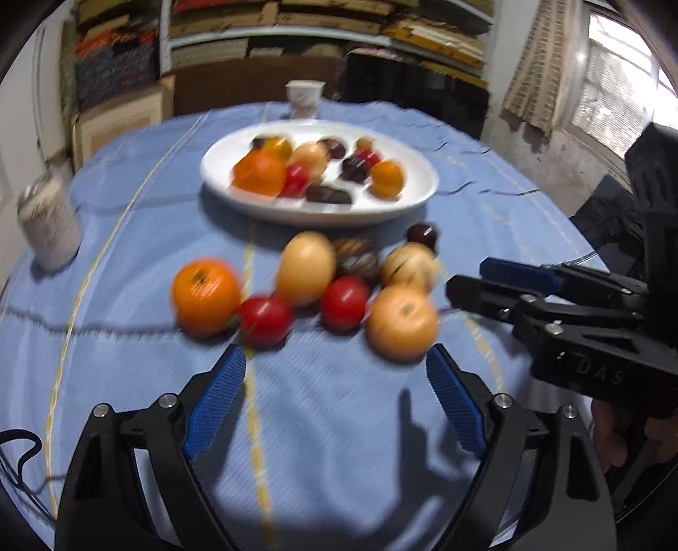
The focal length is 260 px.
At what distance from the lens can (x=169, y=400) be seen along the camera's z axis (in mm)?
68

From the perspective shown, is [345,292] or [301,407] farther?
[345,292]

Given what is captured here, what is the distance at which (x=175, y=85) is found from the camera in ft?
2.678

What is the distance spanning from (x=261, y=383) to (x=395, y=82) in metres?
1.464

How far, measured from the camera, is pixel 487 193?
1.106 ft

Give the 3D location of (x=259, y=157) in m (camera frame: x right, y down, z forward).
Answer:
(-0.063, -0.103, 0.195)

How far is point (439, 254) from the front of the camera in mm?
223

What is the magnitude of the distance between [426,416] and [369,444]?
3.7 cm

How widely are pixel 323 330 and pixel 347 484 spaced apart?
0.092 metres

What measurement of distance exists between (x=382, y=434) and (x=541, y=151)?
5.644ft

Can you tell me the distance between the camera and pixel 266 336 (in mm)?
135

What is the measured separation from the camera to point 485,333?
0.168 meters

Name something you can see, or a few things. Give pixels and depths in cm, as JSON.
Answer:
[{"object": "peach-coloured fruit", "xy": [401, 321], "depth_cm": 13.7}, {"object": "pale round fruit", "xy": [305, 266], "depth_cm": 14.9}]

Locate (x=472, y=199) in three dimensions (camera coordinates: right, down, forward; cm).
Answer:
(17.7, -10.3, 29.2)

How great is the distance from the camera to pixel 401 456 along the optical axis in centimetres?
11.0

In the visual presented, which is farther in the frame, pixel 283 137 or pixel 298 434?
pixel 283 137

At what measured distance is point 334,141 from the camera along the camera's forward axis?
30.1cm

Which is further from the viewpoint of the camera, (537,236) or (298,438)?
(537,236)
